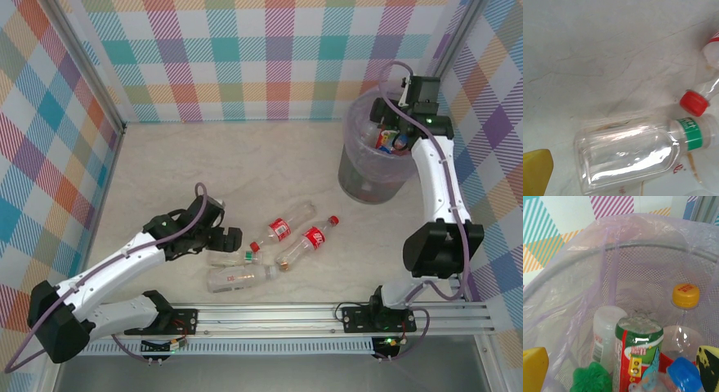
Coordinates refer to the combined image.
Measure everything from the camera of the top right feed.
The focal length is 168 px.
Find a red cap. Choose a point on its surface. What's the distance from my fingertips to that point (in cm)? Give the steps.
Where the fingertips would meet: at (636, 157), depth ~ 9.3 cm
Red cap: at (694, 103), depth ~ 18.5 cm
Ahead = object depth - fingertip depth = 18.5 - 9.3 = 9.2 cm
Right of the fingertips ~ 6.6 cm
Down from the fingertips ~ -2.5 cm
Total distance = sqrt(ahead**2 + right**2 + down**2) = sqrt(9.2**2 + 6.6**2 + (-2.5)**2) = 11.6 cm
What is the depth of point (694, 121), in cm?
18.7
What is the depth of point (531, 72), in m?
0.195
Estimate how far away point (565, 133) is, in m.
0.201
